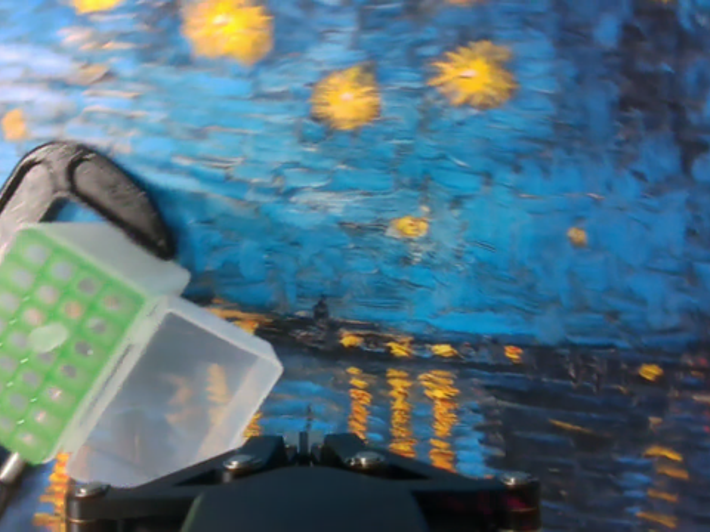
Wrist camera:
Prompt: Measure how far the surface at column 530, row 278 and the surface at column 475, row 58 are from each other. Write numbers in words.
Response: seventeen centimetres

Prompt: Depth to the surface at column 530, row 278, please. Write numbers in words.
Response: fifty-two centimetres

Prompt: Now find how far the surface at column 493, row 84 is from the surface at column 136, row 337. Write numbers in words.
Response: thirty-one centimetres

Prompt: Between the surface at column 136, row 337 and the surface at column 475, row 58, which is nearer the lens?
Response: the surface at column 136, row 337

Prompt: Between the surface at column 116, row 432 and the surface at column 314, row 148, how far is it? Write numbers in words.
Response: twenty-eight centimetres

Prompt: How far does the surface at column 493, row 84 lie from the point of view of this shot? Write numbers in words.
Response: fifty-one centimetres

